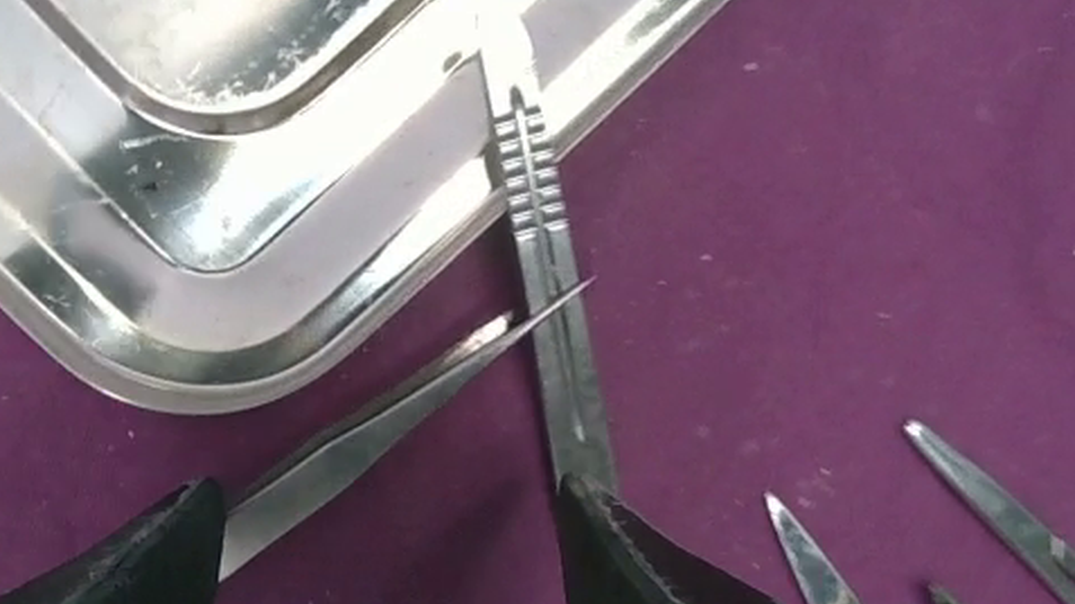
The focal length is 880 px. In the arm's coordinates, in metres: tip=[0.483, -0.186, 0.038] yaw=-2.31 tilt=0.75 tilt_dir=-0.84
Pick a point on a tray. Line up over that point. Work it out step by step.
Tray: pixel (143, 41)
Where the gripper would land: (388, 468)
Offset right in the image ≈ -0.042 m
Offset up in the image ≈ 0.074 m
Image right, in the arm's axes = (cos(yaw), sin(yaw)) = (cos(-2.31), sin(-2.31)) = (-0.674, -0.739)
Image up, in the arm's axes = (-sin(yaw), cos(yaw)) = (0.739, -0.674)
Move = offset right × image right + offset up × image up = -0.042 × (-0.674, -0.739) + 0.074 × (0.739, -0.674) = (0.083, -0.019) m
New position = tip + move = (0.483, -0.186) + (0.083, -0.019) = (0.566, -0.205) m
Length of the move = √(0.083² + (-0.019)²) = 0.085 m
Already lined up (within 0.02 m)? 0.085 ≥ 0.02, so no
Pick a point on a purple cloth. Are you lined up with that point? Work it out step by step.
Purple cloth: pixel (859, 217)
Where the gripper would land: (388, 468)
Offset right in the image ≈ 0.091 m
Offset up in the image ≈ 0.047 m
Image right, in the arm's axes = (cos(yaw), sin(yaw)) = (cos(-2.31), sin(-2.31)) = (-0.674, -0.739)
Image up, in the arm's axes = (-sin(yaw), cos(yaw)) = (0.739, -0.674)
Move = offset right × image right + offset up × image up = 0.091 × (-0.674, -0.739) + 0.047 × (0.739, -0.674) = (-0.027, -0.099) m
New position = tip + move = (0.483, -0.186) + (-0.027, -0.099) = (0.456, -0.285) m
Length of the move = √((-0.027)² + (-0.099)²) = 0.103 m
Lined up (within 0.02 m)? 0.103 ≥ 0.02, so no
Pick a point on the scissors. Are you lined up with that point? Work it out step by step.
Scissors: pixel (1060, 566)
Where the gripper would land: (388, 468)
Offset right in the image ≈ 0.142 m
Offset up in the image ≈ -0.026 m
Image right, in the arm's axes = (cos(yaw), sin(yaw)) = (cos(-2.31), sin(-2.31)) = (-0.674, -0.739)
Image up, in the arm's axes = (-sin(yaw), cos(yaw)) = (0.739, -0.674)
Move = offset right × image right + offset up × image up = 0.142 × (-0.674, -0.739) + (-0.026) × (0.739, -0.674) = (-0.115, -0.087) m
New position = tip + move = (0.483, -0.186) + (-0.115, -0.087) = (0.368, -0.273) m
Length of the move = √((-0.115)² + (-0.087)²) = 0.144 m
Lined up (within 0.02 m)? 0.144 ≥ 0.02, so no
